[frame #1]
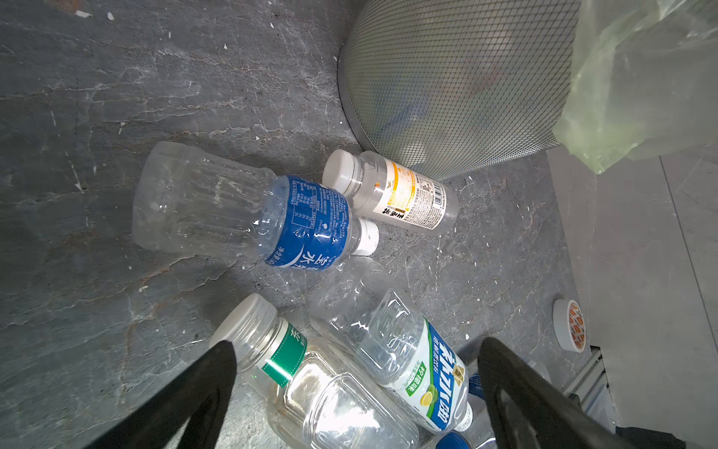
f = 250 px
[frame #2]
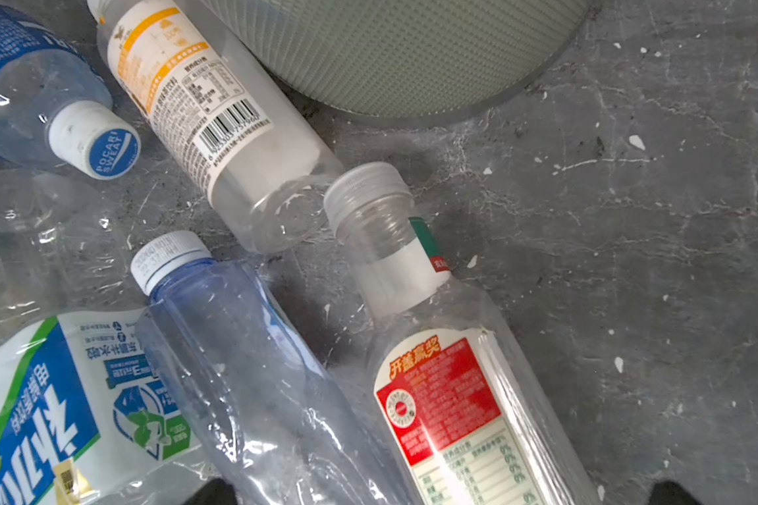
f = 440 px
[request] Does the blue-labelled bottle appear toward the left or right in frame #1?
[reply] left
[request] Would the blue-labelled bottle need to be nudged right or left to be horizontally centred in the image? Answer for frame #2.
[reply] right
